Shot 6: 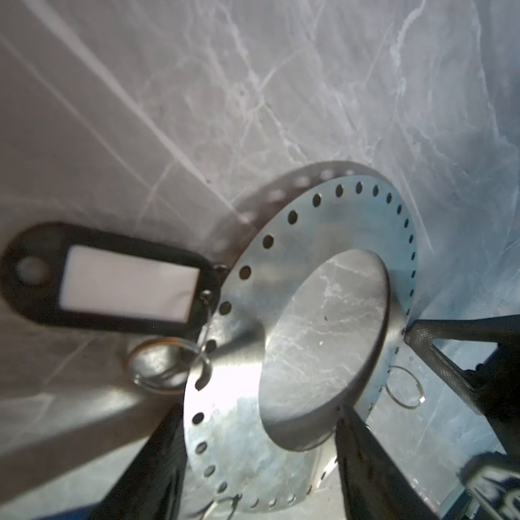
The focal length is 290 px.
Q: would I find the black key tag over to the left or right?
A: left
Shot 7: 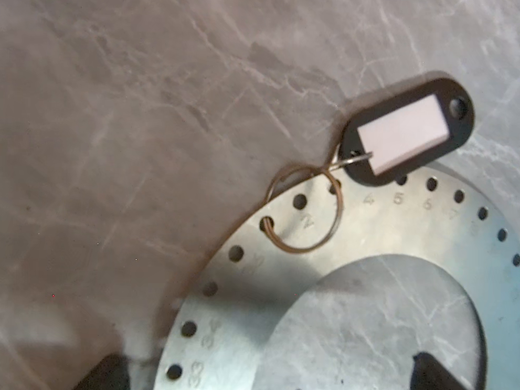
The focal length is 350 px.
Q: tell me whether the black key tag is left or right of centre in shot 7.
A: right
